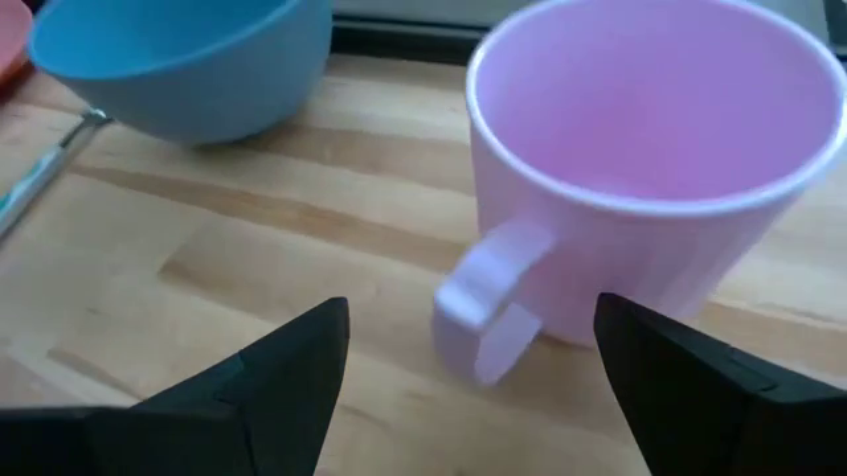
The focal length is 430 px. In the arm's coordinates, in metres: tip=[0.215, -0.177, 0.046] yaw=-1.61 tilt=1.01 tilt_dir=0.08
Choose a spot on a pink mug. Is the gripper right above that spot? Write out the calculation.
Pink mug: at (637, 172)
Spot straight below the gripper: (474, 313)
Gap right in the picture ≈ 0.066 m
Gap up in the picture ≈ 0.075 m
Picture right, in the arm's axes = (cos(yaw), sin(yaw)) = (cos(-1.61), sin(-1.61)) = (-0.039, -0.999)
Picture up, in the arm's axes = (-sin(yaw), cos(yaw)) = (0.999, -0.039)
Move = gap right × picture right + gap up × picture up = 0.066 × (-0.039, -0.999) + 0.075 × (0.999, -0.039) = (0.072, -0.069) m
Target = tip + move = (0.215, -0.177) + (0.072, -0.069) = (0.287, -0.246) m
Distance to move = √(0.072² + (-0.069)²) = 0.100 m
Lined up (within 0.02 m)? 0.100 ≥ 0.02, so no
